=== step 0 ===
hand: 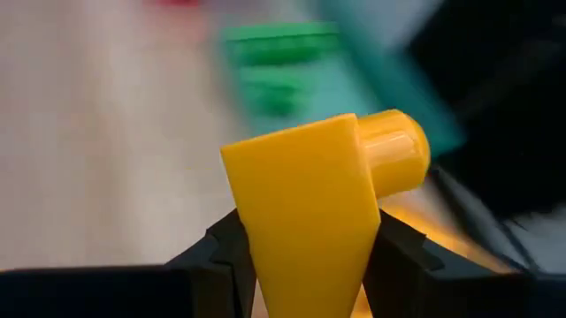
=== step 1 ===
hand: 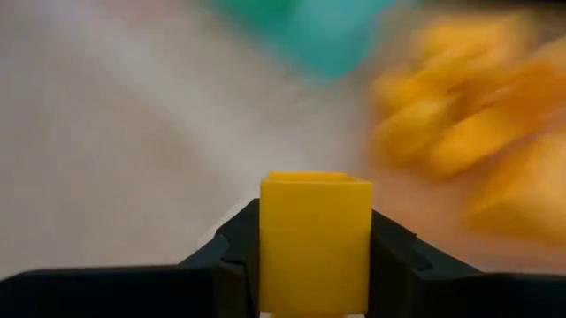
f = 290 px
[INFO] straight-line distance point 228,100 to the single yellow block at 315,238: 226 mm
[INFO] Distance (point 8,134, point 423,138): 375 mm
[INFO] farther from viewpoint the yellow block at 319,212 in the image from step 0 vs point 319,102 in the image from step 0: point 319,102 in the image from step 0
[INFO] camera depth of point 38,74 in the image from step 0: 274 mm
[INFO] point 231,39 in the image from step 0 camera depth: 320 mm
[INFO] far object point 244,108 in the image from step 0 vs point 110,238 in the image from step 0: point 244,108 in the image from step 0
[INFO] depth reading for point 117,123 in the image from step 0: 272 mm
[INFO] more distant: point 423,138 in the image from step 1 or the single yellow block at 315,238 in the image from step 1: point 423,138 in the image from step 1
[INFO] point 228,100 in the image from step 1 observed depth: 280 mm
